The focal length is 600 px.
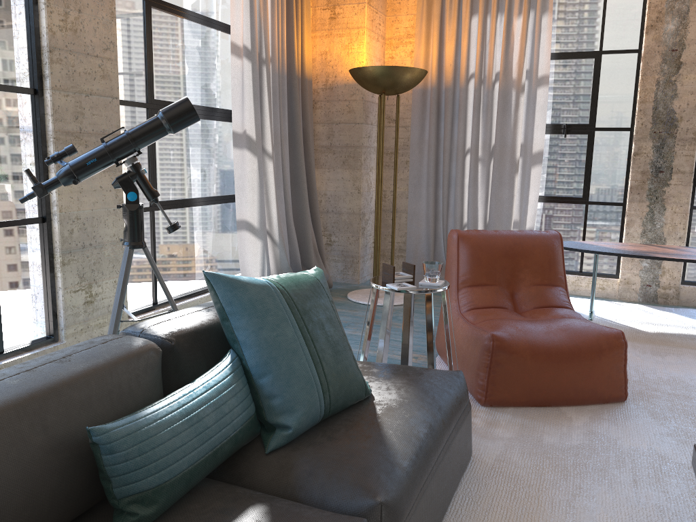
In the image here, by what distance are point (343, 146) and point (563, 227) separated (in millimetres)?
2085

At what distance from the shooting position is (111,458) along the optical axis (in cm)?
123

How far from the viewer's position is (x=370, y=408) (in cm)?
186

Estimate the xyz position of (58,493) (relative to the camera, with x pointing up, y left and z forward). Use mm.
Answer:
(-471, 586, 1219)

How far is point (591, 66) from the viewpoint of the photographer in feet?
16.6

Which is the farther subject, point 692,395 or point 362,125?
point 362,125

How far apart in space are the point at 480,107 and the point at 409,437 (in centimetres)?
403

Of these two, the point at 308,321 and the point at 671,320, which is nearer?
the point at 308,321

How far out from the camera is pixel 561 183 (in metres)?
5.29

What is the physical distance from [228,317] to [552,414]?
1766mm

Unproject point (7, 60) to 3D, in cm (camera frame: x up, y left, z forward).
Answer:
(93, 157, 279)

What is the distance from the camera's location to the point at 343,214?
5.51 metres

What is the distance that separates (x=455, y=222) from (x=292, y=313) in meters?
3.81

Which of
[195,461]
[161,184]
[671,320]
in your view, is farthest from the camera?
[671,320]

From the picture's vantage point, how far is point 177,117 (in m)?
2.61

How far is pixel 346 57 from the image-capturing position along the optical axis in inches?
208

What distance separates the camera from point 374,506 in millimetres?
1427

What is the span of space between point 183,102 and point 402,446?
1753 mm

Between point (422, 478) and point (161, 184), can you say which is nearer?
point (422, 478)

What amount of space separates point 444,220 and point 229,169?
199 centimetres

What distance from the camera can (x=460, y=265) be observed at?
3.38 metres

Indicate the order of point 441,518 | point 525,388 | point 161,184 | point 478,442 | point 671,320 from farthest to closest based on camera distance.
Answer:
point 671,320 → point 161,184 → point 525,388 → point 478,442 → point 441,518

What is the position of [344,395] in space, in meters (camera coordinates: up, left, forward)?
(-0.40, 0.01, 1.80)
